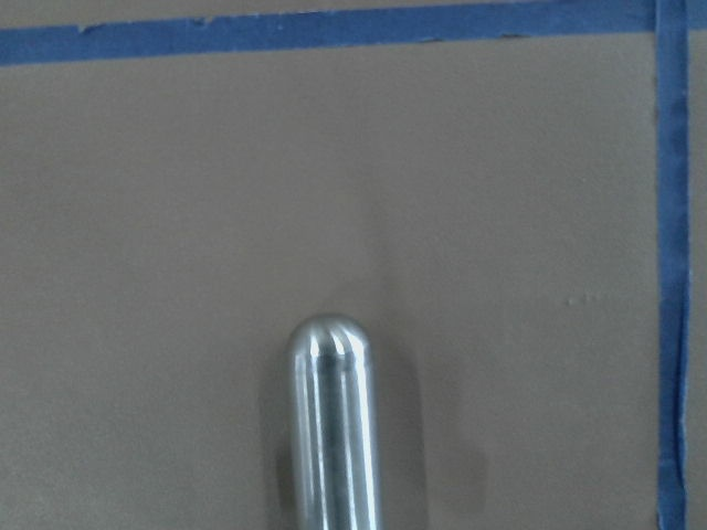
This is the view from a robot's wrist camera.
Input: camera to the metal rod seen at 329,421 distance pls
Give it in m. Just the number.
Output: 0.142
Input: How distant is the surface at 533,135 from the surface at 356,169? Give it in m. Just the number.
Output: 0.053
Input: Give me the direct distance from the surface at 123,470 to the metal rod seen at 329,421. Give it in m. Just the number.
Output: 0.069
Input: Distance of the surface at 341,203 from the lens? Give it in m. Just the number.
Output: 0.151
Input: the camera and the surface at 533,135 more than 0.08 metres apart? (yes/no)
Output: yes
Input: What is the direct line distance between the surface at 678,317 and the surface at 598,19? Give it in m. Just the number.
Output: 0.093
